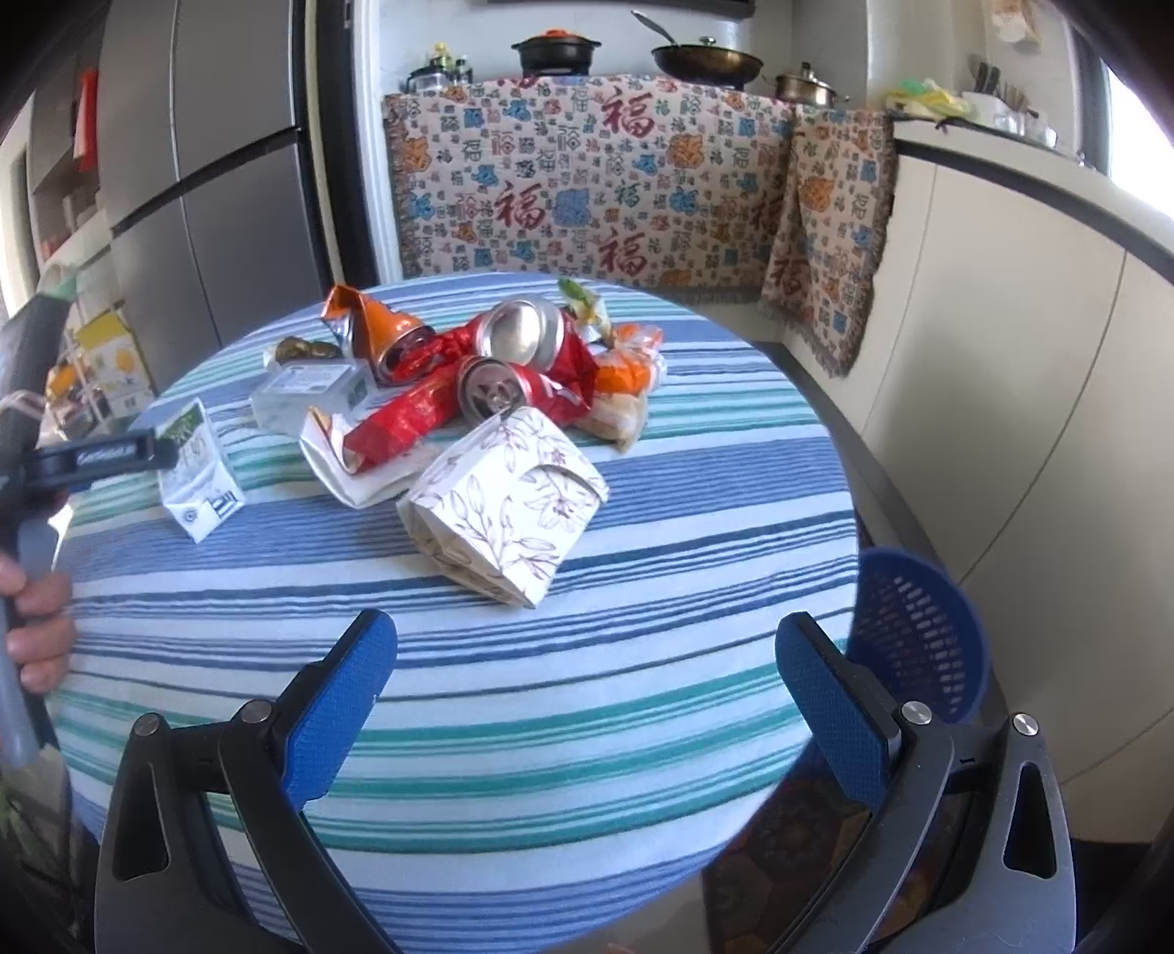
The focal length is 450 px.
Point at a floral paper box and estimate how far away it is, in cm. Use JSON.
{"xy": [507, 501], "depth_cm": 18.2}
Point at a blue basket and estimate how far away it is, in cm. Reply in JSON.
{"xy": [919, 634], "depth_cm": 44.4}
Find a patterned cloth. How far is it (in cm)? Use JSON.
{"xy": [682, 190], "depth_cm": 85.3}
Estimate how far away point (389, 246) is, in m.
0.893
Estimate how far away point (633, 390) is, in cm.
26.2
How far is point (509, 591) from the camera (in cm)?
17.1
